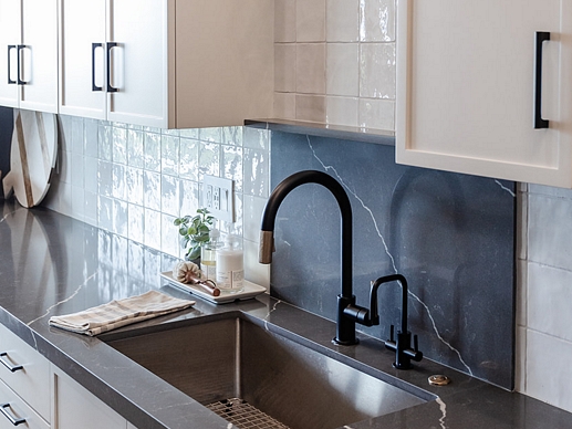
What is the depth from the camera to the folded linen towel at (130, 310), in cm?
201.8
